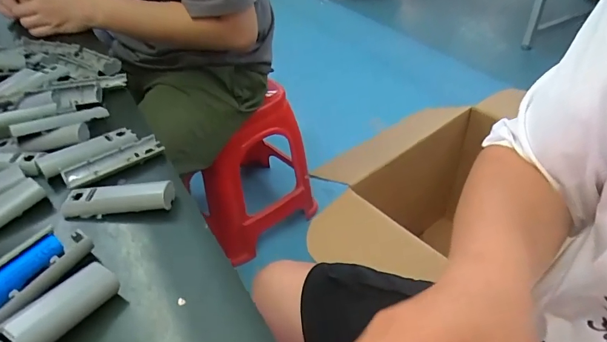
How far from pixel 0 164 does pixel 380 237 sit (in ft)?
2.498

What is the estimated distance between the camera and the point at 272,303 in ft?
2.121

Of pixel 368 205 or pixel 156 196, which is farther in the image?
pixel 368 205

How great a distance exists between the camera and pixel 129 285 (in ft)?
1.125

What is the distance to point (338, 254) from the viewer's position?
95.0 centimetres

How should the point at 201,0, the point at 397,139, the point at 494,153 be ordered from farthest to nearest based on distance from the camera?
the point at 397,139
the point at 201,0
the point at 494,153

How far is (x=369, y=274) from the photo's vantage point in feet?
1.874

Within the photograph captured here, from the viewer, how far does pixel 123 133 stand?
1.594 feet

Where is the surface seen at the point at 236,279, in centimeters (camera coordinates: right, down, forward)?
(-6.0, 9.7, 35.8)

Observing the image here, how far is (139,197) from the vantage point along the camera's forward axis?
0.395m

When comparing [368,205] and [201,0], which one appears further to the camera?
[368,205]

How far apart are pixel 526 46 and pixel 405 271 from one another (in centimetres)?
196.7

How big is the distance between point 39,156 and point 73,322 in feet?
0.792

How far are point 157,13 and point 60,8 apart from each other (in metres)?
0.209

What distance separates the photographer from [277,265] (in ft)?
2.177

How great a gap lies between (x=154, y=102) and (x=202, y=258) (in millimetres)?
625

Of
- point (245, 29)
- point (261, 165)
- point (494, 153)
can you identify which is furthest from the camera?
point (261, 165)

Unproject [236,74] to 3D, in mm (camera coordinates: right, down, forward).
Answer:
(-162, -234, 976)

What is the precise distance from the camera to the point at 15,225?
1.292 ft

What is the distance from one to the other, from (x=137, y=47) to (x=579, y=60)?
969 millimetres

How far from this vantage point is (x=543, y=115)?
33.0 centimetres

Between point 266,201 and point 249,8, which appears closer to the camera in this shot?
point 249,8

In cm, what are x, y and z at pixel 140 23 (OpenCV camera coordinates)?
(-32.4, -29.4, 80.3)
